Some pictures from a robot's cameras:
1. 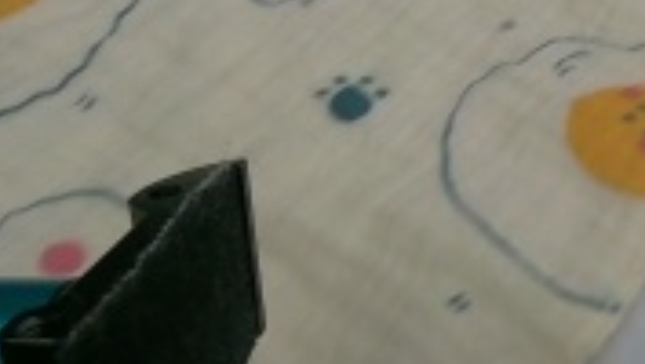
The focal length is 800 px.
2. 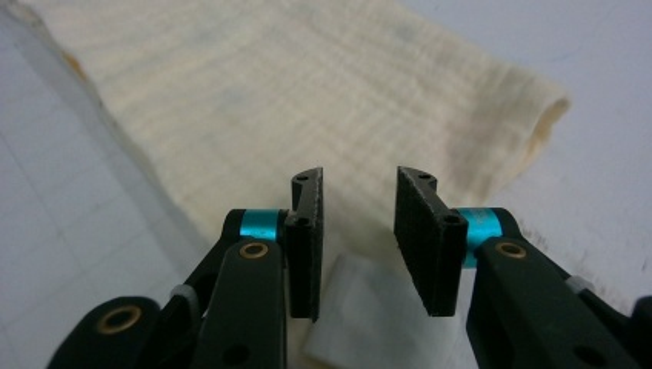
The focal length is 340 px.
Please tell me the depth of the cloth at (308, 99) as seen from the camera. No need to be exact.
6 inches.
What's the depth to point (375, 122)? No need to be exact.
6 inches.
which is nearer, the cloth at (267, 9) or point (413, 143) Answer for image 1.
Point (413, 143).
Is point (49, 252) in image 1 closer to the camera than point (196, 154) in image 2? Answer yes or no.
No.
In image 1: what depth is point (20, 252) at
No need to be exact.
7 inches.
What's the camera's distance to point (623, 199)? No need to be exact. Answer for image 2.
5 inches.
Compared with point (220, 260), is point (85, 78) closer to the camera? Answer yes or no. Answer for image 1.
No.
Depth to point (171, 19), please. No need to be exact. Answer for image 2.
7 inches.
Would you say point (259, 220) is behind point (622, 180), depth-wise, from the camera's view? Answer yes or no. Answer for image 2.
No.
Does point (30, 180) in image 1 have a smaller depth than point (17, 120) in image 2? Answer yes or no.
No.
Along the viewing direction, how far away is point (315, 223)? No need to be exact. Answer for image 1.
7 inches.
